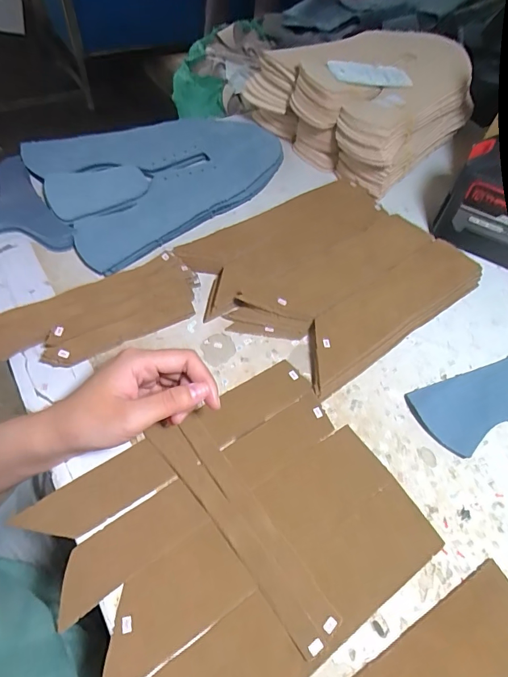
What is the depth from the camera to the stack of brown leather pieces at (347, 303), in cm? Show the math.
Edges: (175, 249), (480, 278)
Physical span across the view ~ 31.7 cm
Apparent span = sqrt((480 - 175)**2 + (278 - 249)**2) = 306 px
Focal length ~ 410 px
Depth = focal length * physical span / apparent span = 410 * 31.7 / 306 = 42.5 cm
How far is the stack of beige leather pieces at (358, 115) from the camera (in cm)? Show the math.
Edges: (244, 99), (472, 101)
Physical span across the view ~ 30.0 cm
Apparent span = sqrt((472 - 244)**2 + (101 - 99)**2) = 228 px
Depth = focal length * physical span / apparent span = 410 * 30.0 / 228 = 53.9 cm
